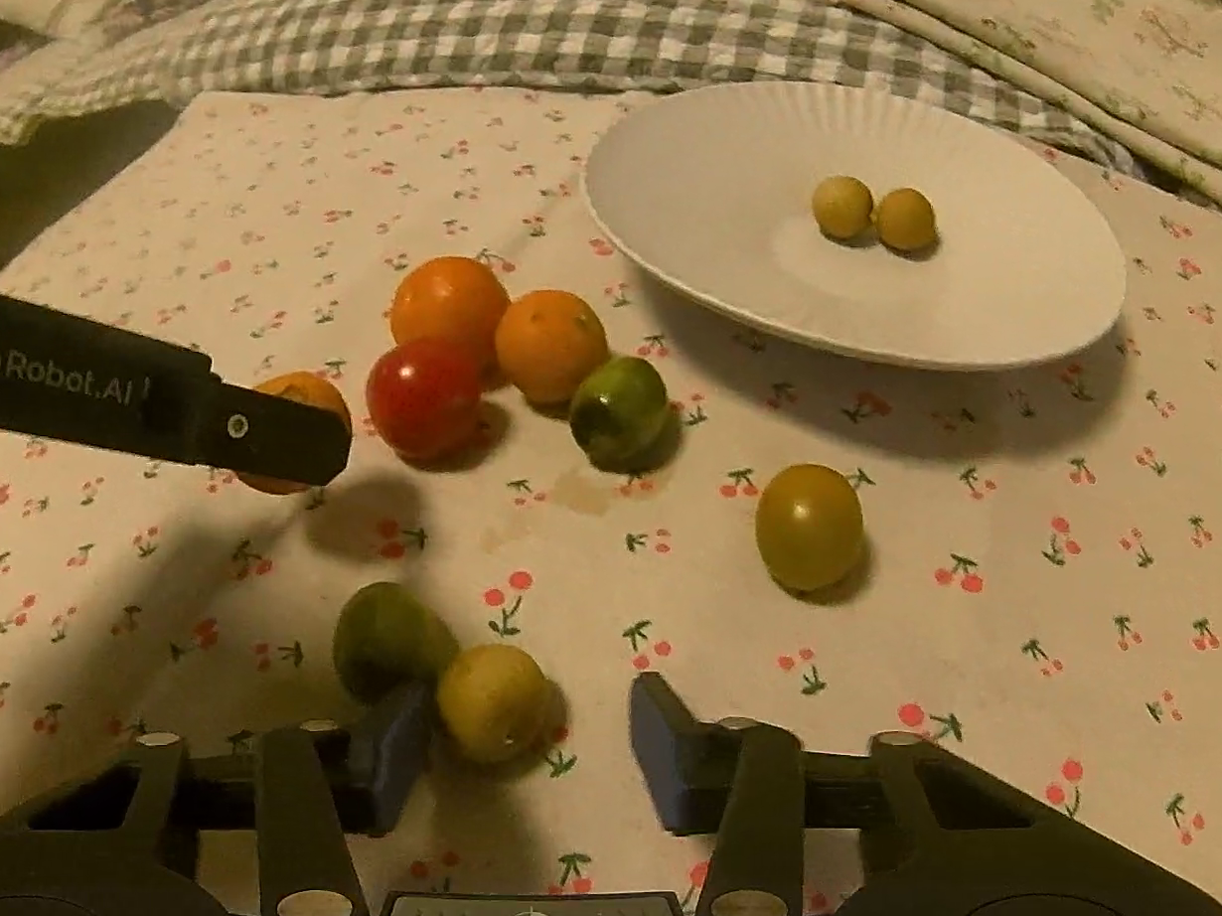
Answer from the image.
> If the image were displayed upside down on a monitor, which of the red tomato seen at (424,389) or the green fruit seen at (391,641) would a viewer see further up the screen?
the green fruit
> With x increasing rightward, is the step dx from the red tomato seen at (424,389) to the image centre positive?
yes
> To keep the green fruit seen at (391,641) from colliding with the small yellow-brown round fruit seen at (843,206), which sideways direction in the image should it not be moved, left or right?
right
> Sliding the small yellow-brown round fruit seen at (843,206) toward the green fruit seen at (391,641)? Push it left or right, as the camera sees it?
left
